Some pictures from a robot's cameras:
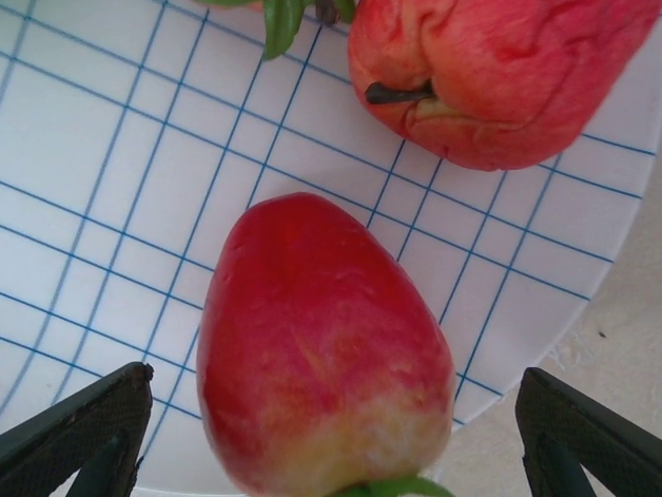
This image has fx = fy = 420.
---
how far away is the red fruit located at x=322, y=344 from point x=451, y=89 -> 5.4 cm
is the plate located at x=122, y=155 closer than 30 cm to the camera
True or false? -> true
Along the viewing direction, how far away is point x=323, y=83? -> 12.2 cm
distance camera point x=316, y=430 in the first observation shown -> 7.7 cm
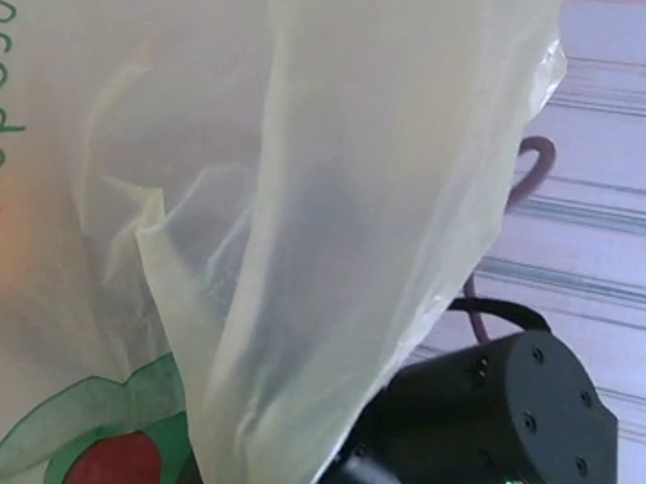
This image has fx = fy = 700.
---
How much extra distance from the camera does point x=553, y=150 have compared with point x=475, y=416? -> 48.6 cm
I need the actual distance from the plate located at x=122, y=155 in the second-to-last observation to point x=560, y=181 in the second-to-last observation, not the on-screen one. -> 13.0 cm
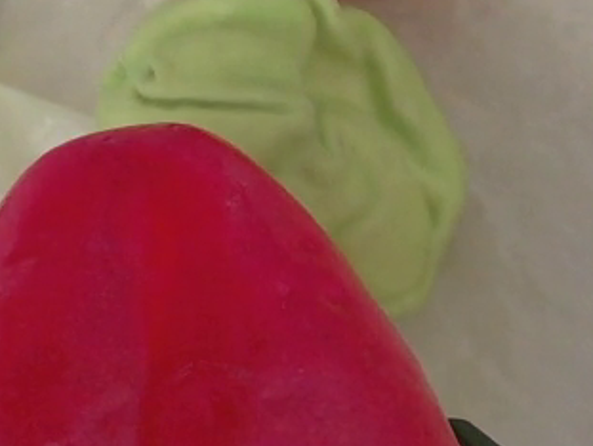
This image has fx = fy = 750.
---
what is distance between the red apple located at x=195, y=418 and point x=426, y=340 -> 8.6 cm
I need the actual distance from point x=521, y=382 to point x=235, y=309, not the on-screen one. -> 8.1 cm
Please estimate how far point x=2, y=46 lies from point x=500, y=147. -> 14.2 cm
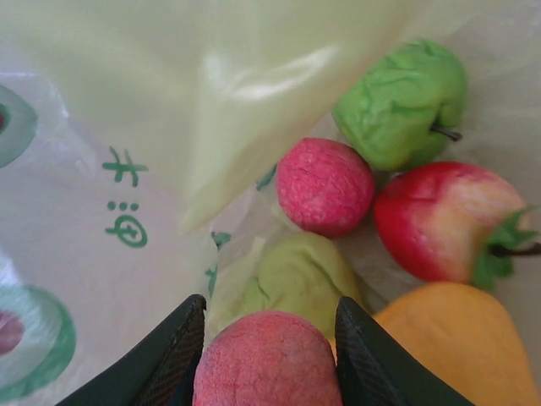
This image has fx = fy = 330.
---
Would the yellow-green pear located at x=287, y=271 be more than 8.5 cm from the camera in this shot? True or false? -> true
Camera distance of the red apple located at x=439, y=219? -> 14.4 cm
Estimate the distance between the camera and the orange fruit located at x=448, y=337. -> 11.6 cm
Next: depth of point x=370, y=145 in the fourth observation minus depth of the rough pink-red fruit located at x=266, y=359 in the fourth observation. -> 9.3 cm
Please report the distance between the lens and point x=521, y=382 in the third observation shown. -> 14.1 cm
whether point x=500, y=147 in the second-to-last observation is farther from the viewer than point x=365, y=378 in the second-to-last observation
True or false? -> true
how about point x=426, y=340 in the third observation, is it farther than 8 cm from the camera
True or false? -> true
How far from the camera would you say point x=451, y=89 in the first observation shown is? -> 7.7 cm
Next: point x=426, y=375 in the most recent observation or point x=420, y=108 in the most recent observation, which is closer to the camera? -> point x=426, y=375 in the most recent observation
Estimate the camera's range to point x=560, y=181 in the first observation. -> 12.2 cm
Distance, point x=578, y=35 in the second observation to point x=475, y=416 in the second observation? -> 56.4 cm
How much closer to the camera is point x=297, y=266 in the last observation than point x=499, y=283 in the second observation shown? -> 62.5 cm
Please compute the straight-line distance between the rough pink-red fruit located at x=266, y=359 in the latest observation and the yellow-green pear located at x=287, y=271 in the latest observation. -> 9.0 cm
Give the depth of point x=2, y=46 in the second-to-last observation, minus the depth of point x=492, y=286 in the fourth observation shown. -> 7.0 cm
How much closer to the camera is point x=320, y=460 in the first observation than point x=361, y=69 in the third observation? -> 5.2 cm
